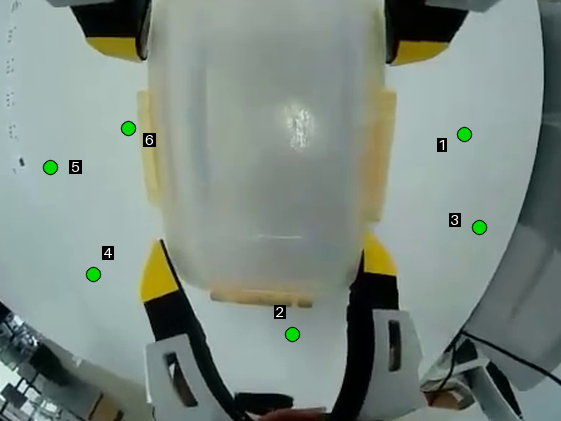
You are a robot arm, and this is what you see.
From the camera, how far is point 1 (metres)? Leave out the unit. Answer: 0.168
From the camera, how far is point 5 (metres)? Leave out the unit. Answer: 0.198
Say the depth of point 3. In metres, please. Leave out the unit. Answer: 0.205
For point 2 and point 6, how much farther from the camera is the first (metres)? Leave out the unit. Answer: 0.095
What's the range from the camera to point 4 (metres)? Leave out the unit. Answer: 0.261
